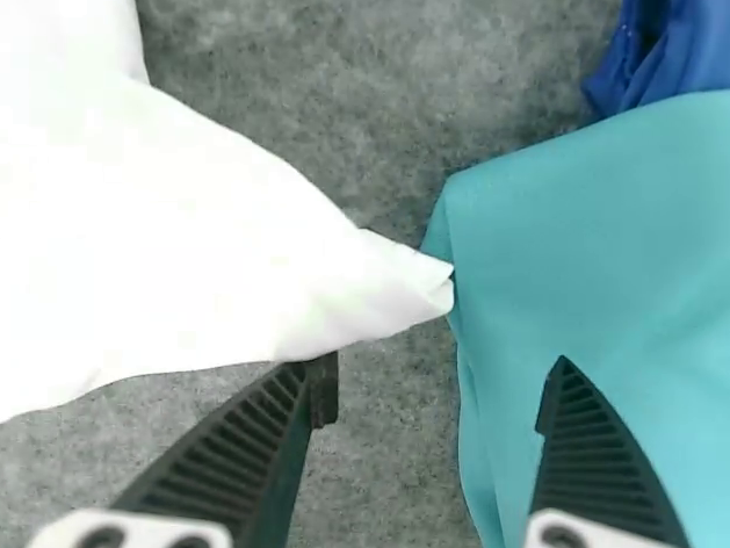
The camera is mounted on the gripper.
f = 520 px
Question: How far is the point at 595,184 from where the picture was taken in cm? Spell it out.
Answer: Thirteen centimetres

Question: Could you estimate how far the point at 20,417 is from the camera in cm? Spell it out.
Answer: Seventeen centimetres

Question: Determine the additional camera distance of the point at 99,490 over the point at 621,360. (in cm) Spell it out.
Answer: Four centimetres

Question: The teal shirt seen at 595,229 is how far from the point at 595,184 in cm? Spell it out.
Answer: One centimetre

